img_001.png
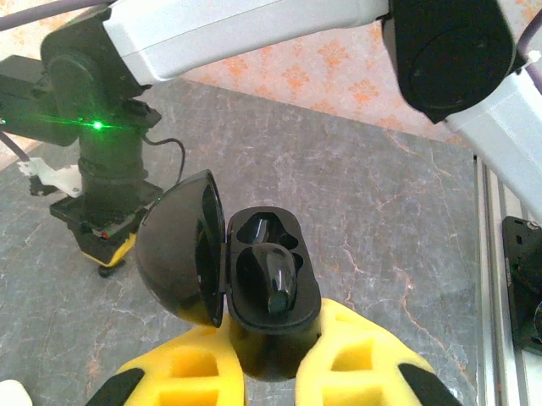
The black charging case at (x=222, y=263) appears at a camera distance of 7.8 cm.
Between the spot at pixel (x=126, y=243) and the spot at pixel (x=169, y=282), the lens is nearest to the spot at pixel (x=169, y=282).
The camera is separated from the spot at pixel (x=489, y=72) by 19.3 cm.
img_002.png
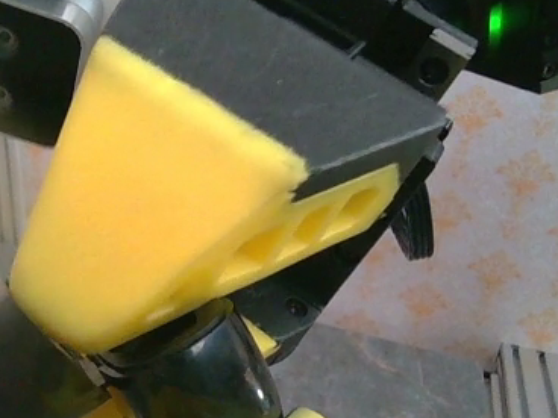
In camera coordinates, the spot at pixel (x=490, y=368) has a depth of 79.0 cm.
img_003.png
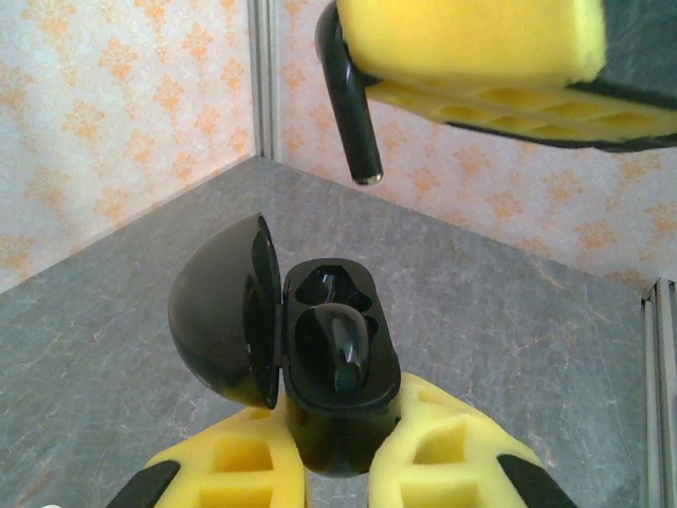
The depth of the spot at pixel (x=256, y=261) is 7.4 cm.
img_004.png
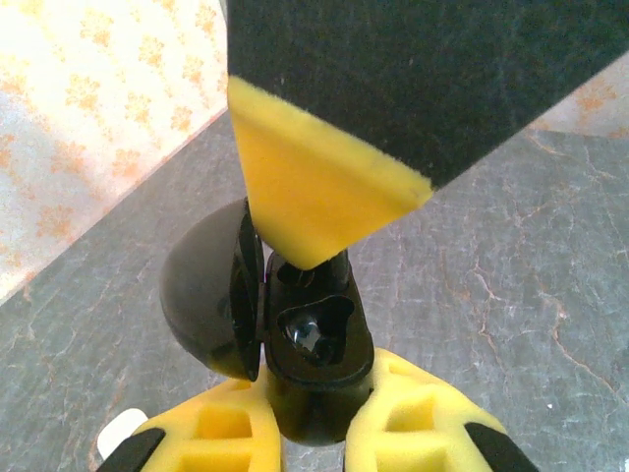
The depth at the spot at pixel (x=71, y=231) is 57.9 cm.
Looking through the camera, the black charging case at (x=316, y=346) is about 8.5 cm away.
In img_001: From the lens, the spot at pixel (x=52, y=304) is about 37.3 cm away.
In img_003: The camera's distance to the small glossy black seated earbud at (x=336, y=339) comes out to 6.7 cm.
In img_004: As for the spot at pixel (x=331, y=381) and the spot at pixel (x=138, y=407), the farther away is the spot at pixel (x=138, y=407).
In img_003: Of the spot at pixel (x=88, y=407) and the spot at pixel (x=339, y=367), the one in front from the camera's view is the spot at pixel (x=339, y=367).
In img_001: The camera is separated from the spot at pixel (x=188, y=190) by 7.6 cm.
